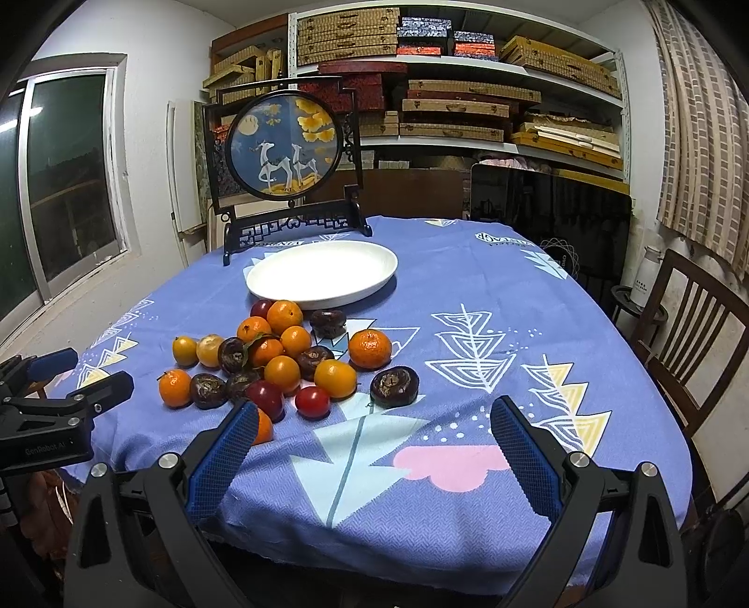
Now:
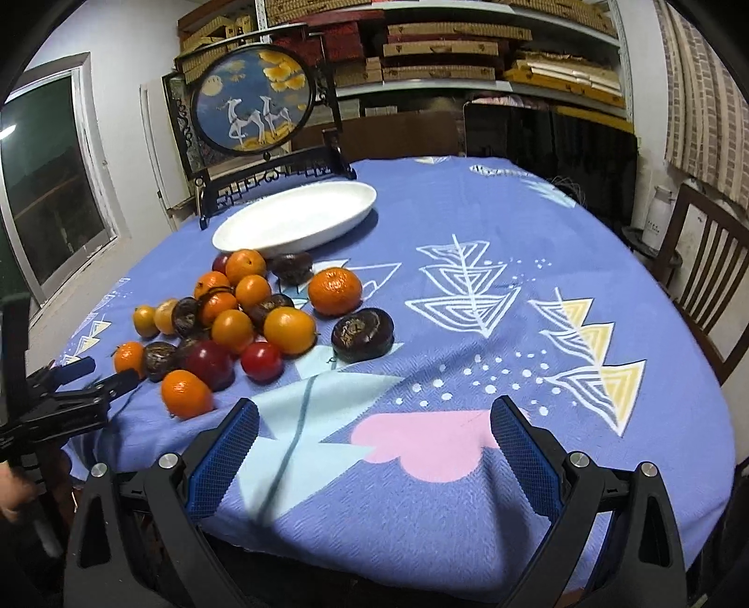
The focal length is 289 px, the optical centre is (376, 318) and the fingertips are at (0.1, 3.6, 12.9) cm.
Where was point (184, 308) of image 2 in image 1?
[231, 347]
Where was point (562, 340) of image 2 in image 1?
[546, 396]
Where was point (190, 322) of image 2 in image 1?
[237, 360]
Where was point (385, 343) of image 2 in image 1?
[413, 395]
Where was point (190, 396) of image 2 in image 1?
[259, 427]
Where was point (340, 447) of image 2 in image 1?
[385, 469]
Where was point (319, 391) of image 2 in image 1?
[366, 428]
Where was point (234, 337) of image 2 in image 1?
[286, 379]
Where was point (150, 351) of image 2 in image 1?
[201, 381]
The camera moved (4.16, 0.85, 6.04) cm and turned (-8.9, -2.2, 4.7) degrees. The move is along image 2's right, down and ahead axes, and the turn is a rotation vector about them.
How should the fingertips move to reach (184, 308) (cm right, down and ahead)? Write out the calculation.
Match in image 1: (231, 347)
Lens distortion: too large to triangulate
Depth ≈ 24.0 cm
Right of the camera ≈ -19.1 cm
Down from the camera ≈ -1.0 cm
From the fingertips = (right, down, depth) − fingertips = (-19.1, -1.0, 24.0) − (0.1, 3.6, 12.9) = (-19.2, -4.6, 11.1) cm
Between the fingers? no
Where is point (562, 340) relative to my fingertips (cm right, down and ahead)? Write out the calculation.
Match in image 1: (546, 396)
Lens distortion: too large to triangulate
Depth ≈ 18.6 cm
Right of the camera ≈ 14.1 cm
Down from the camera ≈ 1.6 cm
From the fingertips = (right, down, depth) − fingertips = (14.1, 1.6, 18.6) − (0.1, 3.6, 12.9) = (14.0, -2.0, 5.7) cm
Between the fingers? no
